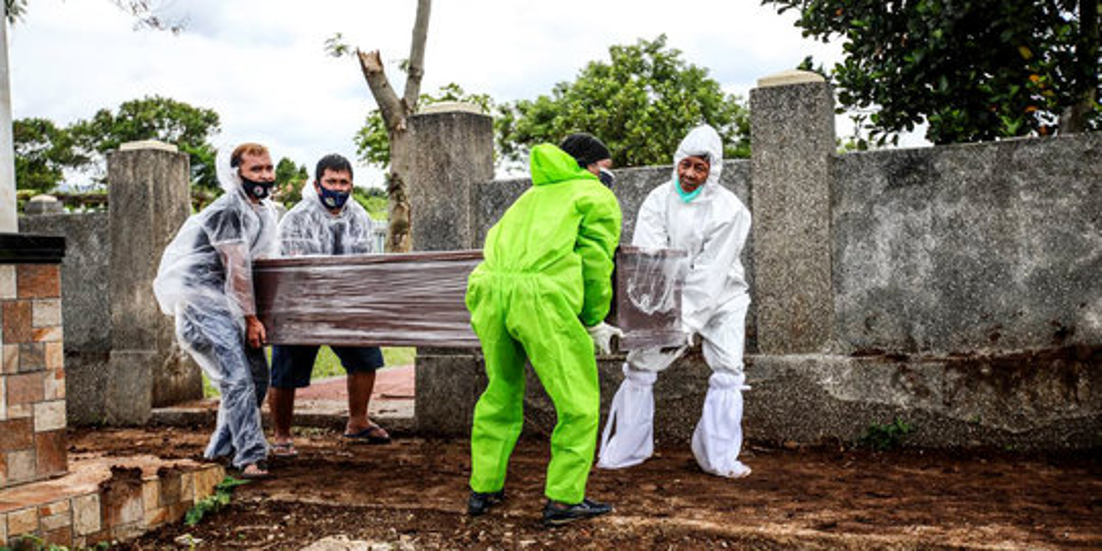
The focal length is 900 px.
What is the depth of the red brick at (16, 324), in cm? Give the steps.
Endpoints: (15, 299), (15, 343)
True size ≈ 19.0 cm
Apparent size = 343 - 299 = 44 px
Distance = focal length × true size / apparent size = 900 × 19.0 / 44 = 388.6 cm
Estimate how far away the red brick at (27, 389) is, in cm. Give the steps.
Endpoints: (6, 389), (44, 389)
True size ≈ 16.9 cm
Apparent size = 44 - 6 = 38 px
Distance = focal length × true size / apparent size = 900 × 16.9 / 38 = 400.3 cm
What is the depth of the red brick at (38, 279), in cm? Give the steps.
Endpoints: (16, 281), (61, 281)
True size ≈ 20.1 cm
Apparent size = 61 - 16 = 45 px
Distance = focal length × true size / apparent size = 900 × 20.1 / 45 = 402.0 cm
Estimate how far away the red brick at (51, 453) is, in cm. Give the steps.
Endpoints: (51, 430), (51, 477)
True size ≈ 20.8 cm
Apparent size = 477 - 430 = 47 px
Distance = focal length × true size / apparent size = 900 × 20.8 / 47 = 398.3 cm
